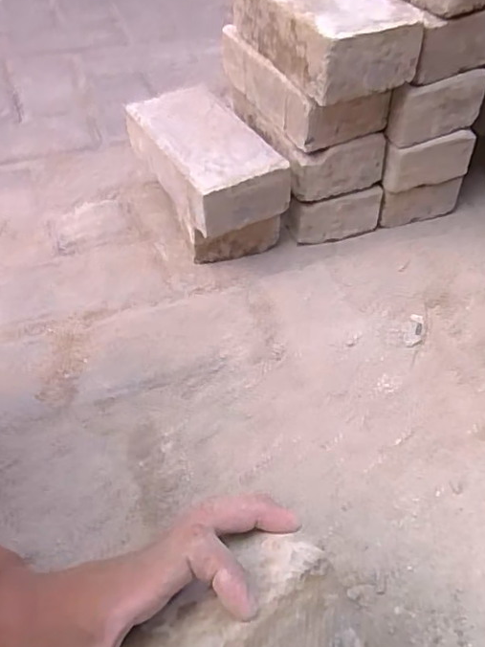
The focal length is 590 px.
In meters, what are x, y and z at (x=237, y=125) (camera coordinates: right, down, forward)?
(-0.005, -0.218, 0.658)

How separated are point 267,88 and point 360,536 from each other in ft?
1.519

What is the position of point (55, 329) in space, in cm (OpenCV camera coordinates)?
(-19.7, 0.8, 62.5)

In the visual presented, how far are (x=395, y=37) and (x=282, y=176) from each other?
0.164 metres

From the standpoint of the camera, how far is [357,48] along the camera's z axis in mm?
532

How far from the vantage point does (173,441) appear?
0.557m

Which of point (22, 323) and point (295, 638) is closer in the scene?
point (295, 638)

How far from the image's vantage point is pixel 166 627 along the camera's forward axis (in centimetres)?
27.2

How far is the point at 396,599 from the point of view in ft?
1.473

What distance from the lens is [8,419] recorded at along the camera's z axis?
0.557 m

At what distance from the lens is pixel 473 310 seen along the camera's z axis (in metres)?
0.658

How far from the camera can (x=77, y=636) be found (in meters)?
0.250

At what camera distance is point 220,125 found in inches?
25.96

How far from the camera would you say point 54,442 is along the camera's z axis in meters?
0.550

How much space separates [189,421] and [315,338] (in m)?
0.160

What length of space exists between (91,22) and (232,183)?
0.724 m

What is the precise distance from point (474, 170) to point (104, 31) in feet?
2.371

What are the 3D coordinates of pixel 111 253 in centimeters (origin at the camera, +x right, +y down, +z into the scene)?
(-15.3, -8.1, 69.1)

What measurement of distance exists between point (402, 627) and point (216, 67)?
0.876 metres

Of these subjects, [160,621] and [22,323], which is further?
[22,323]
